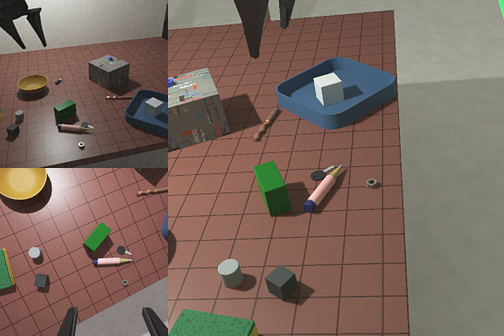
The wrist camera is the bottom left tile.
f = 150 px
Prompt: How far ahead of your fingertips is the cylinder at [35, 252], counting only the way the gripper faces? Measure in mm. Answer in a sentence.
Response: The approach-axis offset between the TCP and the cylinder at [35, 252] is 256 mm.

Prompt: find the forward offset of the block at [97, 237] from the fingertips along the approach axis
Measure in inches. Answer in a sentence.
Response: The gripper's remaining advance to be level with the block at [97, 237] is 10.7 in.

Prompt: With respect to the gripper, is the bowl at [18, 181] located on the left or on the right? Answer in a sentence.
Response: Relative to the gripper, the bowl at [18, 181] is on the left.

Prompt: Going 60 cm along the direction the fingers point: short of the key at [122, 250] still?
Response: No

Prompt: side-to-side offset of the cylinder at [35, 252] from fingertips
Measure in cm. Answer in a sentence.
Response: The TCP must translate sideways to align with the cylinder at [35, 252], by 17.0 cm left.

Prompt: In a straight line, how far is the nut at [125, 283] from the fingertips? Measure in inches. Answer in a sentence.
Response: The nut at [125, 283] is located 13.2 in from the end effector's fingertips.

